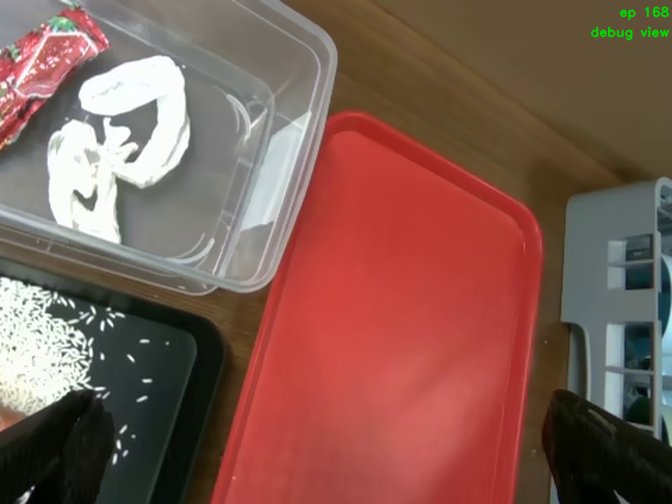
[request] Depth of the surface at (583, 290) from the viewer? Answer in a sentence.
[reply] The depth of the surface at (583, 290) is 20.6 inches.
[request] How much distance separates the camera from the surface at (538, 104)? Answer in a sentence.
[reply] Along the camera's viewing axis, the surface at (538, 104) is 21.8 inches out.
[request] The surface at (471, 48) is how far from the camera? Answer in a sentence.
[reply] In camera coordinates, the surface at (471, 48) has a depth of 19.5 inches.
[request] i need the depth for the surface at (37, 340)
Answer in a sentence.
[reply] Along the camera's viewing axis, the surface at (37, 340) is 11.1 inches out.
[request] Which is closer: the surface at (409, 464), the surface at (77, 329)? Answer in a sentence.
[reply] Out of the surface at (409, 464) and the surface at (77, 329), closest to the camera is the surface at (77, 329).
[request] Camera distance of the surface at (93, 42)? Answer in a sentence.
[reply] The range from the camera to the surface at (93, 42) is 11.9 inches.
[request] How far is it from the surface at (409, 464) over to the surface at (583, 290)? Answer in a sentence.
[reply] The surface at (409, 464) and the surface at (583, 290) are 11.3 inches apart.
